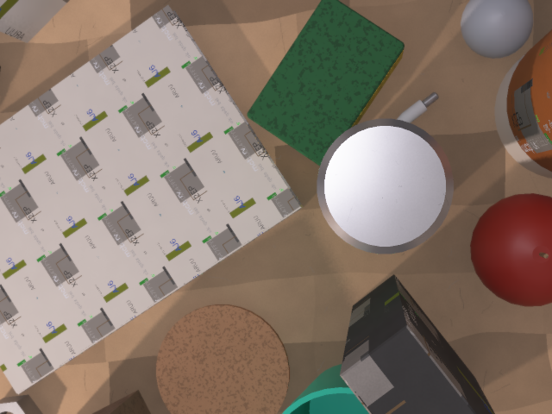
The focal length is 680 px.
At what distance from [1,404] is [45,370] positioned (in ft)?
0.128

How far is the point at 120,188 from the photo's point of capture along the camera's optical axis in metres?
0.453

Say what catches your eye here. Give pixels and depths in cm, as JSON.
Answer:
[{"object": "book", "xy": [102, 200], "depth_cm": 45.5}, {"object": "plug", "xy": [417, 108], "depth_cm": 43.0}, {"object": "box", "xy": [404, 360], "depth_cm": 27.2}]

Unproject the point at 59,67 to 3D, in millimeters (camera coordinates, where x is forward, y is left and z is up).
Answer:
(473, 150, 97)

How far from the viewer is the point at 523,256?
372 millimetres

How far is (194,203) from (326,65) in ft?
0.406

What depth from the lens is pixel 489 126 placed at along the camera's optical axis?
1.419 feet

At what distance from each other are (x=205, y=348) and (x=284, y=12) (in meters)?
0.231

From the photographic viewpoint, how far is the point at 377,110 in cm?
44.3

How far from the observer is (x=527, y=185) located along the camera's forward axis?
0.430 metres

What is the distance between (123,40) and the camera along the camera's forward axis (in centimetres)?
45.1

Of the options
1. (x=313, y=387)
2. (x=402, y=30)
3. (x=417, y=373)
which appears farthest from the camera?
(x=402, y=30)

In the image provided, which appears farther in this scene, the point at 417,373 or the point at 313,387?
the point at 313,387

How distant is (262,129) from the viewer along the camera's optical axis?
1.489 ft

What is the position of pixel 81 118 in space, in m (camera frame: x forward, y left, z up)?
(0.456, 0.130, 0.059)

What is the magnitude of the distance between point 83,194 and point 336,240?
17.2cm

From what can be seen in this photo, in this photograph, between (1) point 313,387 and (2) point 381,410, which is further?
(1) point 313,387

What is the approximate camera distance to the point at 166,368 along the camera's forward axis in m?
0.463
